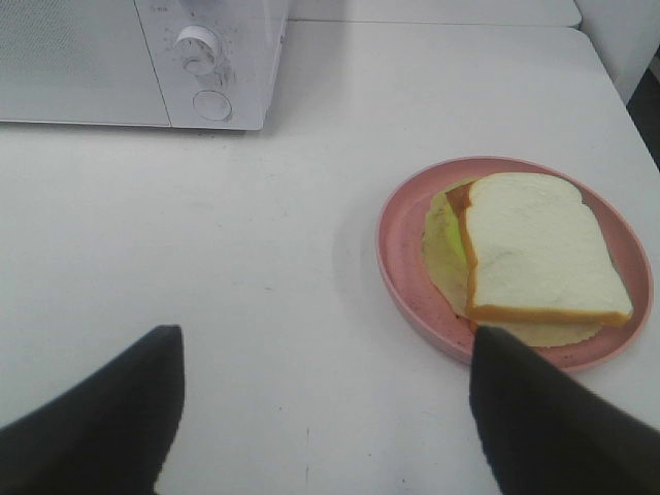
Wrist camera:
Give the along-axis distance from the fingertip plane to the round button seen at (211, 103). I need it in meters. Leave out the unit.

0.406

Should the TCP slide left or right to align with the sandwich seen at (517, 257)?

right

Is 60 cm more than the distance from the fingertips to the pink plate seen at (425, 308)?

yes

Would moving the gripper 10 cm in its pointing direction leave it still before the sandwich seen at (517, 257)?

yes

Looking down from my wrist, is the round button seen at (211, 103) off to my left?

yes

